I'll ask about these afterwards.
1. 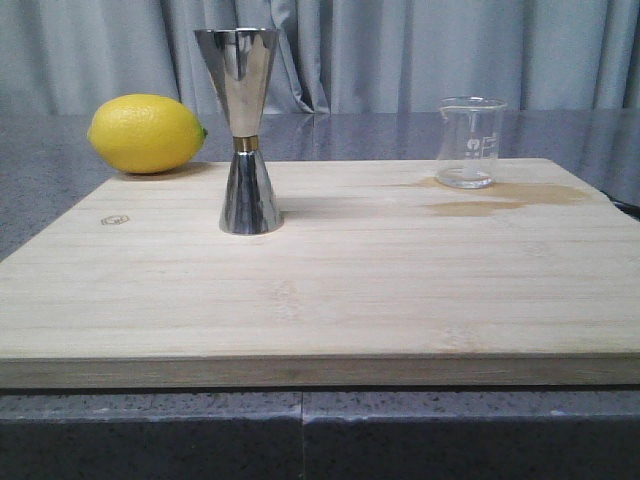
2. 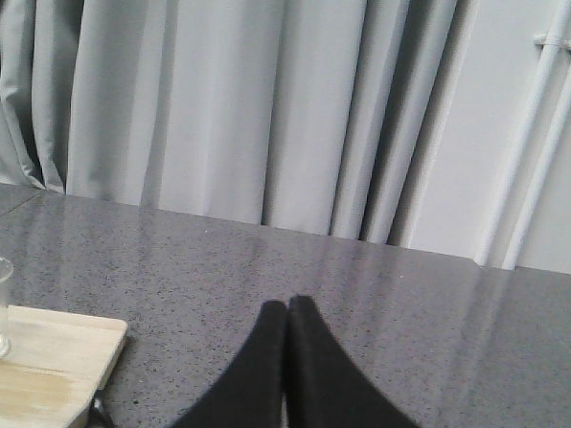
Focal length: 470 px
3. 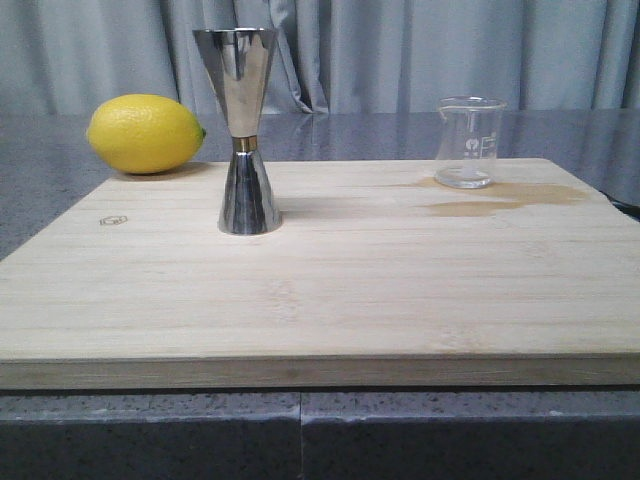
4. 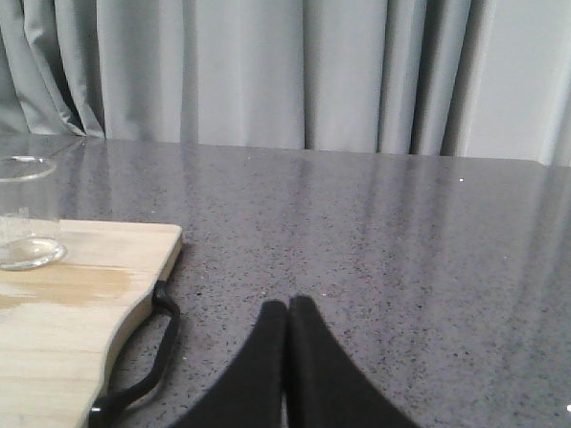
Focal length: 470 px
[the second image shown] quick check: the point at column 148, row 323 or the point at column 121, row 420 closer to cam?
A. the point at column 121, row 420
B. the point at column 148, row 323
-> A
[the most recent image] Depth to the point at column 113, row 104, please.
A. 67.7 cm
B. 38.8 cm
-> A
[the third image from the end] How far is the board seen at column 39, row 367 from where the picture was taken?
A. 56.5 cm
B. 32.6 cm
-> B
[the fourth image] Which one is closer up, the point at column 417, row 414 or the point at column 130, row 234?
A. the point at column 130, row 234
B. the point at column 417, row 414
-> B
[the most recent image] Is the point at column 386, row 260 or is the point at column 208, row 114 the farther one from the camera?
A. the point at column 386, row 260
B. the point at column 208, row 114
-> B
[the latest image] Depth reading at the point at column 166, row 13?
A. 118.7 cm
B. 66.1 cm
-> B
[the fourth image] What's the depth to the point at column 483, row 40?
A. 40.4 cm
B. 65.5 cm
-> B
